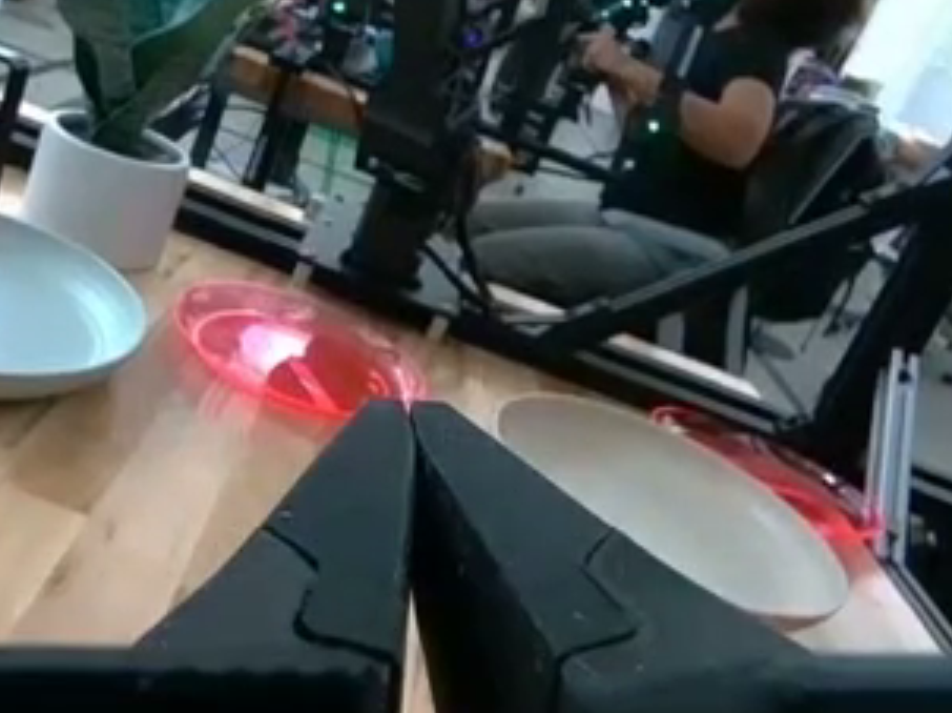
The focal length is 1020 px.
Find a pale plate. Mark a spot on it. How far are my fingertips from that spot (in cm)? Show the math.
Where the fingertips would meet: pixel (419, 448), depth ≈ 11.0 cm
Pale plate: pixel (673, 496), depth ≈ 60.4 cm
Forward = object depth − fingertip depth = 60.4 − 11.0 = 49.4 cm
Right of the fingertips ≈ 19.6 cm
Down from the fingertips ≈ 11.6 cm
Distance = √(forward² + right² + down²) = √(49.4² + 19.6² + 11.6²) = 54.4 cm
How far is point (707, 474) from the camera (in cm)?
61.8
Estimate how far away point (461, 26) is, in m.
0.657
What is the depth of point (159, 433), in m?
0.474
